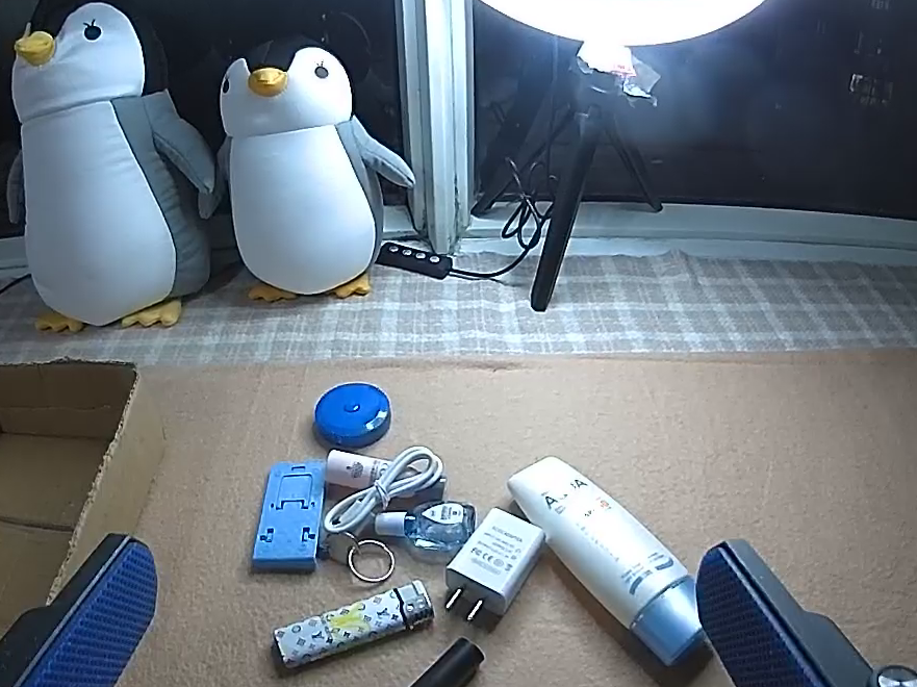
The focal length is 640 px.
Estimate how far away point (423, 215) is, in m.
0.58
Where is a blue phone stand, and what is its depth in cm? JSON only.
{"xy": [289, 515], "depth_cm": 36.1}
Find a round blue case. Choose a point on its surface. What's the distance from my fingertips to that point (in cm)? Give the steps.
Where the fingertips would meet: at (428, 534), depth ≈ 12.9 cm
Round blue case: at (354, 416), depth ≈ 41.2 cm
Forward = object depth − fingertip depth = 41.2 − 12.9 = 28.3 cm
Right of the fingertips ≈ -4.6 cm
Down from the fingertips ≈ 0.2 cm
Distance = √(forward² + right² + down²) = √(28.3² + (-4.6)² + 0.2²) = 28.7 cm
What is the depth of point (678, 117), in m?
0.55
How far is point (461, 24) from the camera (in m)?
0.47
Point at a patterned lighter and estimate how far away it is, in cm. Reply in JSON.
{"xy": [354, 627], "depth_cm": 30.1}
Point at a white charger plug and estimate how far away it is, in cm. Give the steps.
Location: (495, 558)
Opposite edges: (461, 615), (520, 518)
Size in pixels = √((520 − 461)² + (615 − 518)²) = 114 px
Physical size ≈ 6.0 cm
Distance from the camera = focal length × physical size ÷ size in pixels = 640 × 6.0 ÷ 114 = 33.7 cm
